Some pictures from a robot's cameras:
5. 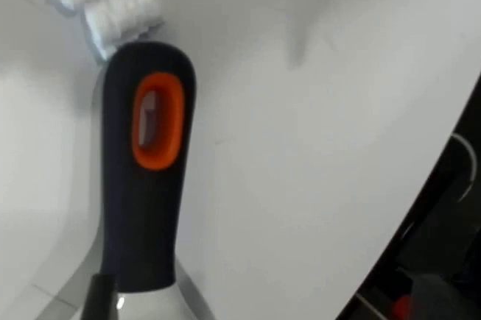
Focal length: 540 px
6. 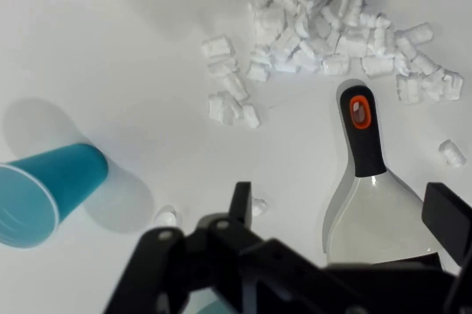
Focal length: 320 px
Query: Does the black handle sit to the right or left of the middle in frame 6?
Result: right
